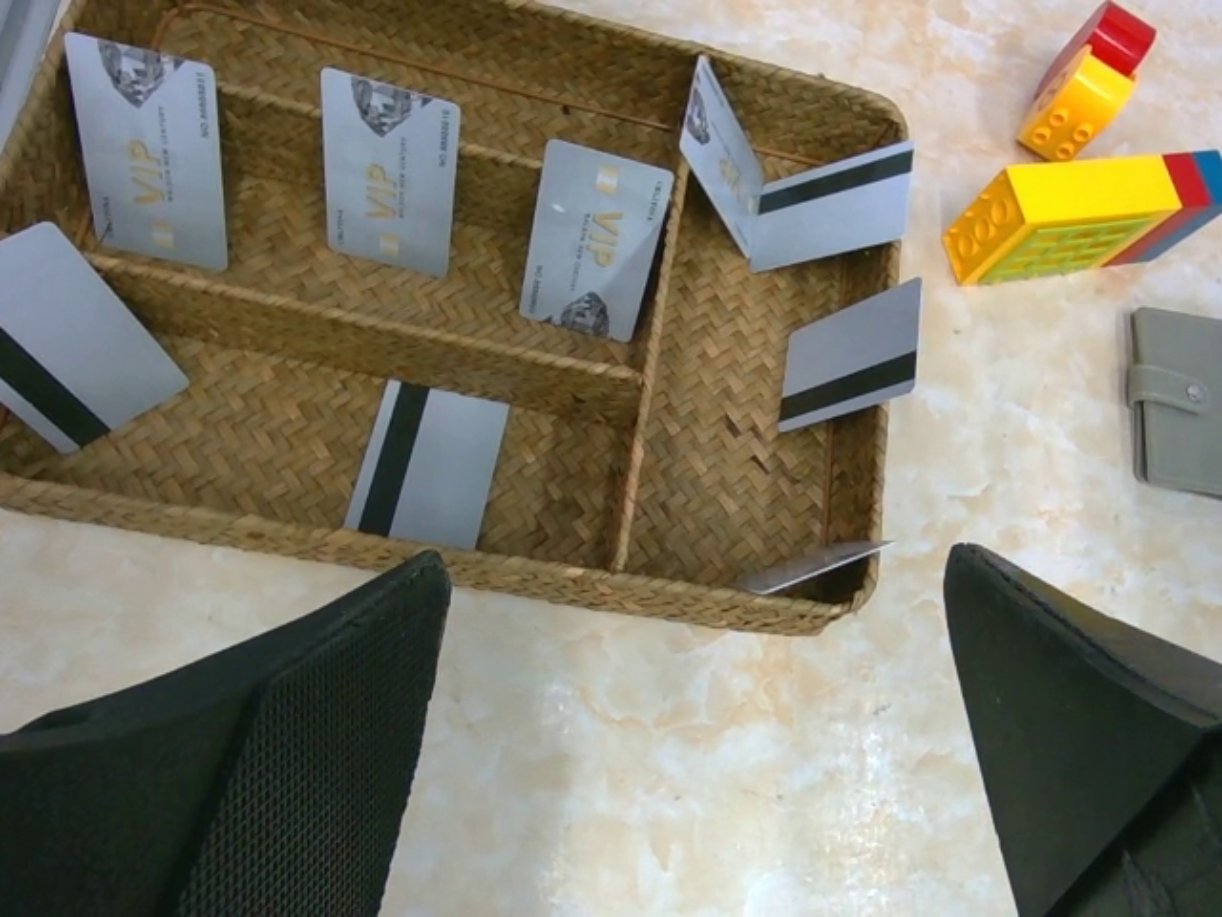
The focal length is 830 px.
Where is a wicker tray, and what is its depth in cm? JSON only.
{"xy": [684, 514], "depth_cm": 37.8}
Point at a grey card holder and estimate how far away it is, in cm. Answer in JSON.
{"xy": [1196, 362], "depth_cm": 45.2}
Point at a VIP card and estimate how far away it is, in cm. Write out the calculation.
Location: (144, 90)
Edge pixels: (82, 156), (217, 146)
Apparent size = √((217 − 82)² + (156 − 146)²) = 135 px
Physical size ≈ 5.6 cm
Distance from the camera = focal length × physical size / apparent size = 830 × 5.6 / 135 = 34.4 cm
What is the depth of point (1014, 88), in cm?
50.0
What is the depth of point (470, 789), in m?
0.33
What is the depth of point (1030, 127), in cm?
47.1
